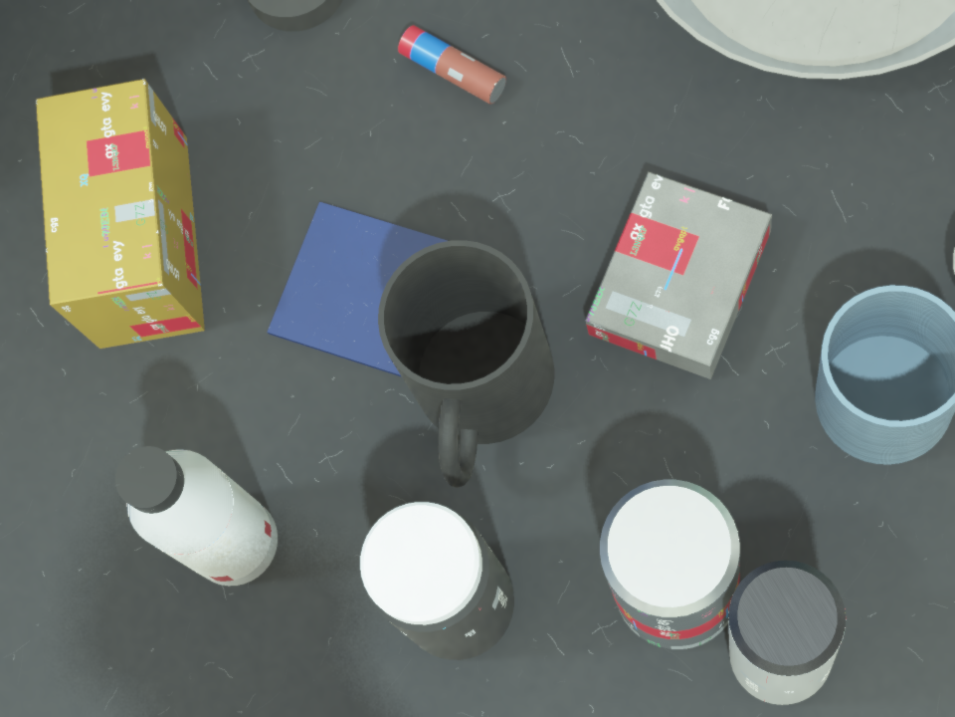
The can at <671, 563> vs the mug at <466, 339>: is the first one nearer the camera? Return a boolean. true
What is the distance between the camera and the surface at <77, 467>? No need to be exact. 42 in
Say which is more distant from the camera: the surface at <831, 661> or the surface at <588, 341>. the surface at <588, 341>
how far is the box at <678, 275> from the can at <671, 563> in real life
No need to be exact. 8 in
Find the distance between the surface at <54, 195> and the camera. No need to be exact. 40 in
How far does the camera sit from the bottle at <197, 514>? No need to be exact. 36 in
